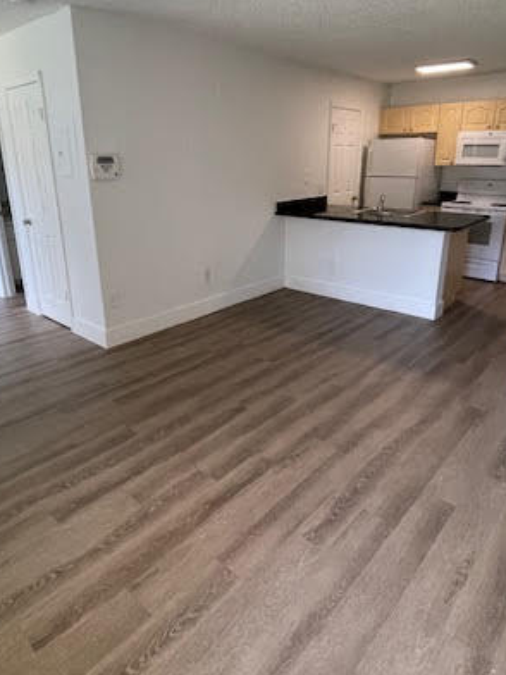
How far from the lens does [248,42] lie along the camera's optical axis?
3937 millimetres

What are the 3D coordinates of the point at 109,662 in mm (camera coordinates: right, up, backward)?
(-457, -1014, -1503)

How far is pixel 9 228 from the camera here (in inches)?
196

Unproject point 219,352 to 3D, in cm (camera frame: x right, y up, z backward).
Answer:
(-28, -10, -369)

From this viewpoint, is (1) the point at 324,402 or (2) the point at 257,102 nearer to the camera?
(1) the point at 324,402

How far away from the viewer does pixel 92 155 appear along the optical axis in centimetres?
325

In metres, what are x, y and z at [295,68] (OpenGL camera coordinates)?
(0.46, 3.01, -4.74)

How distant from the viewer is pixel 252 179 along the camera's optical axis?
4667 millimetres

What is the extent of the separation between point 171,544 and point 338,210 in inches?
179

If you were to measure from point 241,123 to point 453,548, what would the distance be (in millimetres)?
4000

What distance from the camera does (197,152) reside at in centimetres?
401

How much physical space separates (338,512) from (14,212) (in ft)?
13.4

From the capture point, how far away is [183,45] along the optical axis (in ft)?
11.9

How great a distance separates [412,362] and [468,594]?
6.49ft

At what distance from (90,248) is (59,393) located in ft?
3.88

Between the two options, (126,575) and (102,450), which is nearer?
(126,575)

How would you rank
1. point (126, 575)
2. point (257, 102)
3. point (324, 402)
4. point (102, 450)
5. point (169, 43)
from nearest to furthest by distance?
point (126, 575) < point (102, 450) < point (324, 402) < point (169, 43) < point (257, 102)

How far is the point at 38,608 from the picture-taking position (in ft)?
5.49

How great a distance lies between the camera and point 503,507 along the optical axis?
6.93 feet

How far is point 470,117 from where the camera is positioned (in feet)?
18.0

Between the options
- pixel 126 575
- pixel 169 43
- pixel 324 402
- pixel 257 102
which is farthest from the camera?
pixel 257 102

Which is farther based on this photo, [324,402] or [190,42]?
[190,42]

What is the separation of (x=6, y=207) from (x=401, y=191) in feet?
16.1
